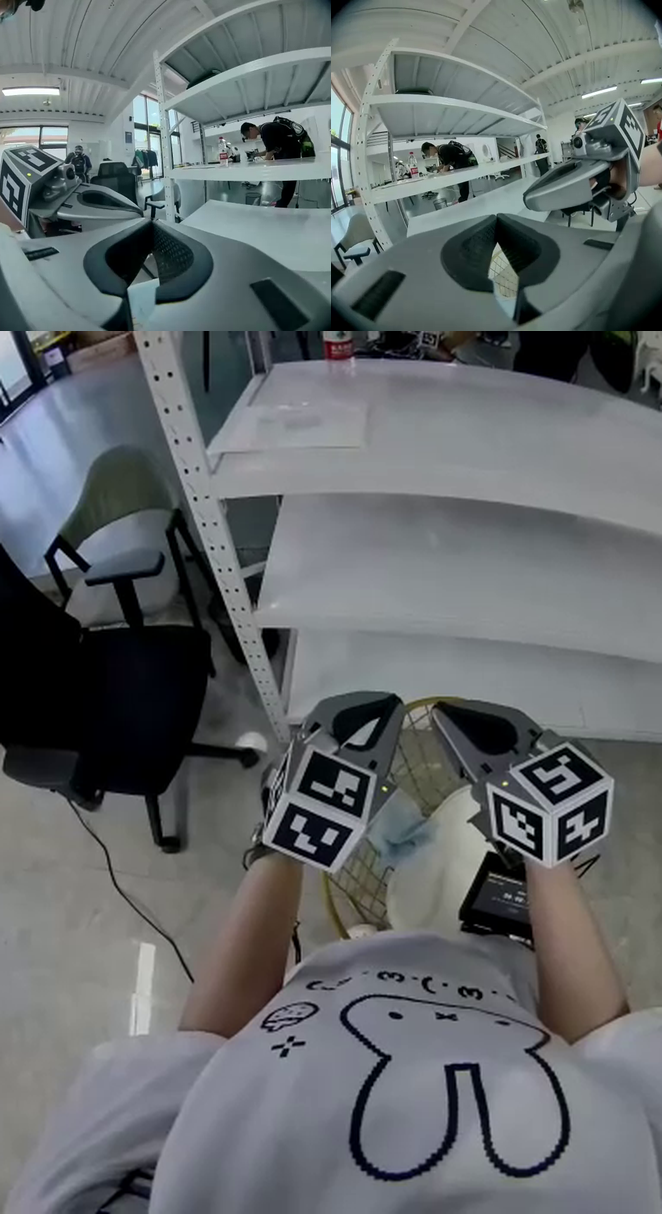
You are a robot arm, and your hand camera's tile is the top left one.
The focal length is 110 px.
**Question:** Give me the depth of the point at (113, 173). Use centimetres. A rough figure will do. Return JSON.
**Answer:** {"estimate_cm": 112}

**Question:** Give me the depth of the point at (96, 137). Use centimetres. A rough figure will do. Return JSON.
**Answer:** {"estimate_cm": 306}

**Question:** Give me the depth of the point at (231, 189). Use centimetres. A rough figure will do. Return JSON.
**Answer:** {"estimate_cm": 263}

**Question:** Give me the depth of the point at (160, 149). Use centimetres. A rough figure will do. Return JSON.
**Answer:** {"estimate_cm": 521}

